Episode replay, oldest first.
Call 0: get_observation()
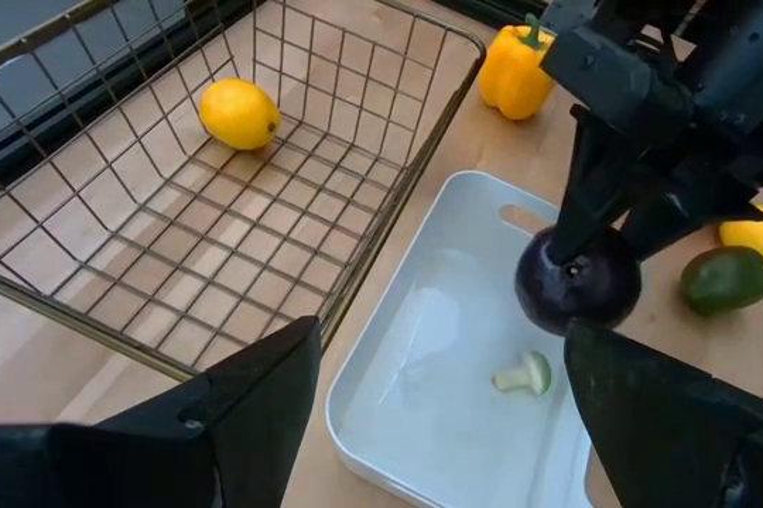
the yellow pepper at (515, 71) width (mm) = 71
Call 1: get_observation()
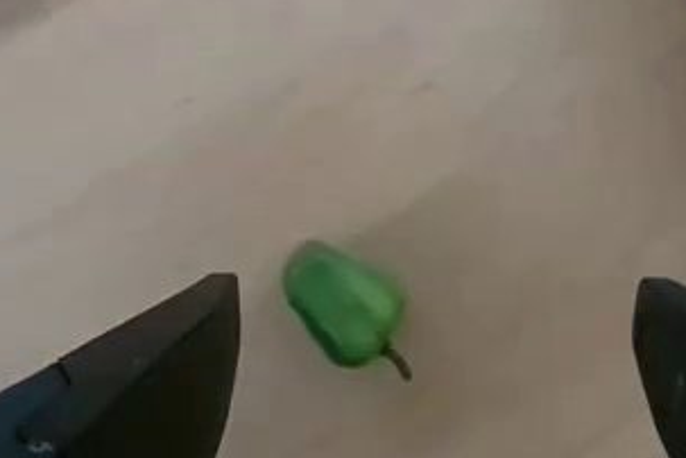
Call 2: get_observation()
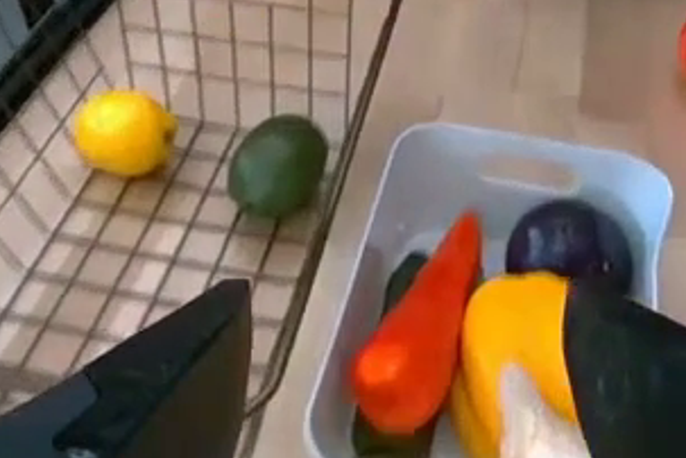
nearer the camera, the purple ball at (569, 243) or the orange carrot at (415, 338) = orange carrot
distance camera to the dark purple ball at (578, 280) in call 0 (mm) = 249
